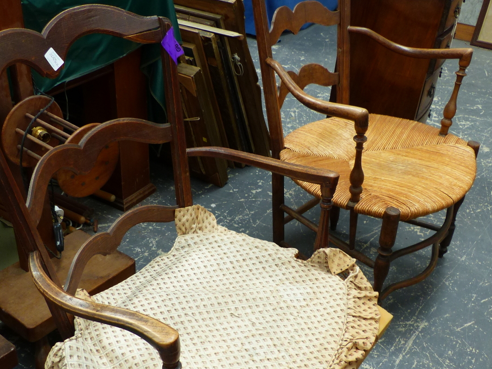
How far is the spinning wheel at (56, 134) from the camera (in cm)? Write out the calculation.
Endpoints: (8, 114), (112, 174)
Physical size ~ 30.3 cm
Size in the image = sqrt((112 - 8)**2 + (174 - 114)**2) = 120 px
Focal length ~ 550 px
Depth = focal length * physical size / size in the image = 550 * 30.3 / 120 = 138.9 cm
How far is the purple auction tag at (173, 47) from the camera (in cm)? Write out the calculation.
Endpoints: (171, 26), (176, 63)
Physical size ~ 9.3 cm
Size in the image = sqrt((176 - 171)**2 + (63 - 26)**2) = 37 px
Depth = focal length * physical size / size in the image = 550 * 9.3 / 37 = 138.2 cm
